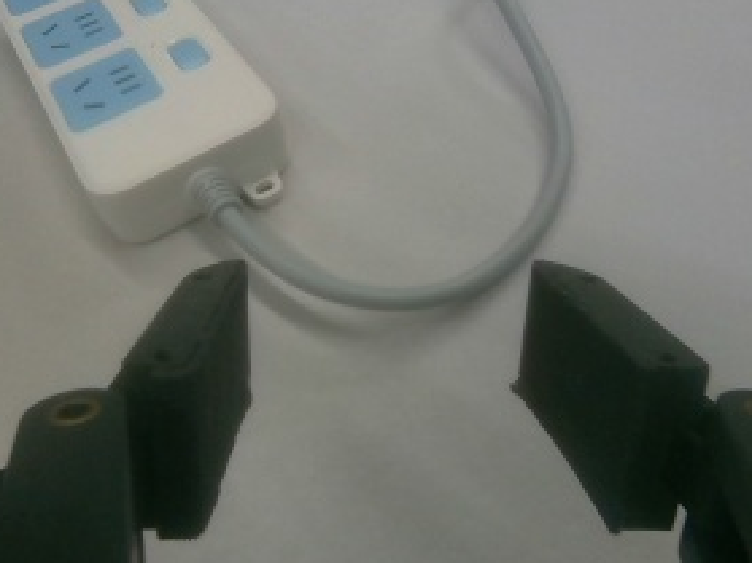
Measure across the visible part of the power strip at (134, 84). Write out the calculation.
True size: about 6.9 cm
Edges: (55, 123), (224, 40)
Size in pixels = sqrt((224 - 55)^2 + (123 - 40)^2) = 188 px
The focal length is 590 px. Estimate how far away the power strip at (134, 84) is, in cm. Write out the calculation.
Depth = focal length * true size / size in pixels = 590 * 6.9 / 188 = 21.7 cm
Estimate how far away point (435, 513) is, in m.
0.156
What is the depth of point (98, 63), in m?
0.220
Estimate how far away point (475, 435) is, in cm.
16.6
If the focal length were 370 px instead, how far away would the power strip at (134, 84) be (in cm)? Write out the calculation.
Depth = focal length * true size / size in pixels = 370 * 6.9 / 188 = 13.6 cm
